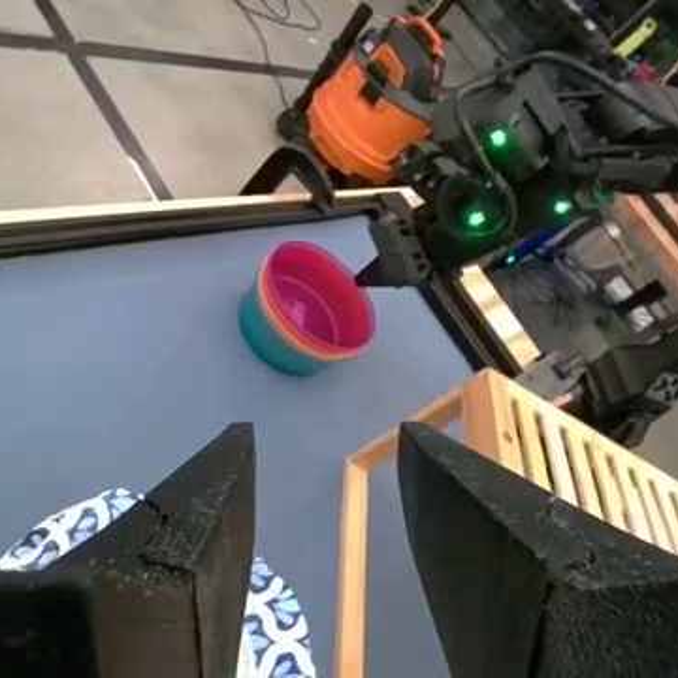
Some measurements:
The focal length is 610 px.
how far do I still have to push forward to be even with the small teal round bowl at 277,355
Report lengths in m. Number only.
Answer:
0.423
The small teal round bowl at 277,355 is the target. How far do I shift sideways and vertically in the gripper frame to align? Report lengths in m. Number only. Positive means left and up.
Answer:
[0.007, -0.142]
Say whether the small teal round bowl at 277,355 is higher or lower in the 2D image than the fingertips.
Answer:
higher
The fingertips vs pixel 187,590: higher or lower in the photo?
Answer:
higher
